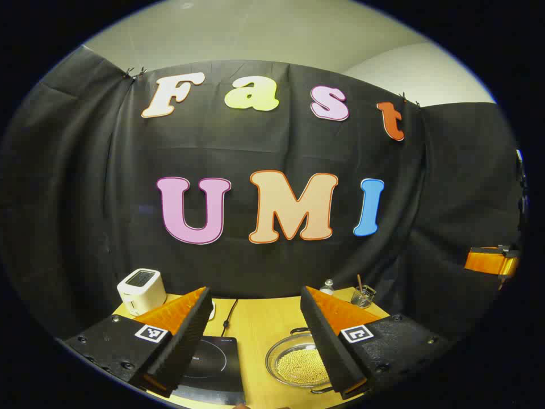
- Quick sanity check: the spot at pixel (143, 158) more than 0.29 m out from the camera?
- Yes
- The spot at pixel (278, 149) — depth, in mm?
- 650 mm
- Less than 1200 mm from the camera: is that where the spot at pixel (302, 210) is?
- Yes
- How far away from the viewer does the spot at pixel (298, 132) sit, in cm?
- 65.8 cm
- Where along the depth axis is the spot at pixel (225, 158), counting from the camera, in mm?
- 636 mm
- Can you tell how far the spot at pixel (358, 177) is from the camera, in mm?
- 700 mm
